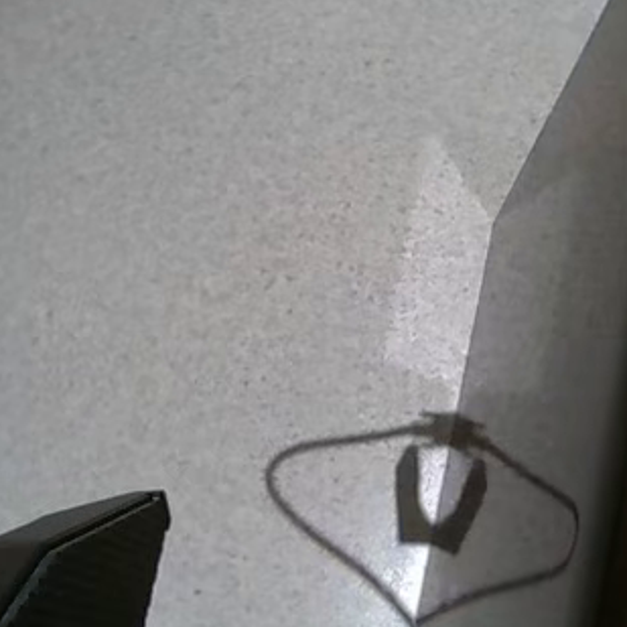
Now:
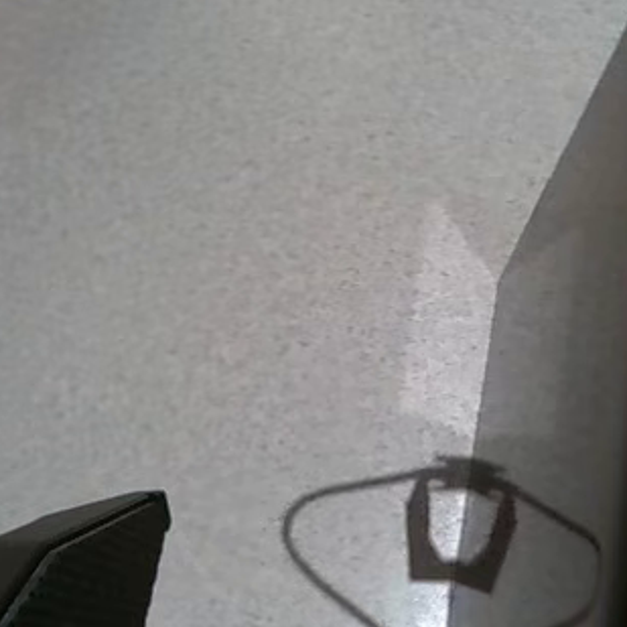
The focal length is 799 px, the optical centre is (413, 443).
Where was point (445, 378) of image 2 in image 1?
[434, 320]
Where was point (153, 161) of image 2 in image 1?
[139, 78]
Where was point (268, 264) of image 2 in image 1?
[257, 193]
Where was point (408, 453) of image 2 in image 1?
[393, 395]
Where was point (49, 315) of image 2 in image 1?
[27, 237]
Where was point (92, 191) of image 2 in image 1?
[74, 108]
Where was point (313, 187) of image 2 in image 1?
[306, 114]
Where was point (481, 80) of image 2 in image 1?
[487, 7]
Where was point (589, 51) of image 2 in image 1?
out of view
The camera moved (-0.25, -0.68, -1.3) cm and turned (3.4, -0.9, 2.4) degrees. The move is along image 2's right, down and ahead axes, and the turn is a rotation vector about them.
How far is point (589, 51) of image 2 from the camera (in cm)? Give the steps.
Same point in image 1: out of view, so can't triangulate
Estimated depth ≈ 58.5 cm
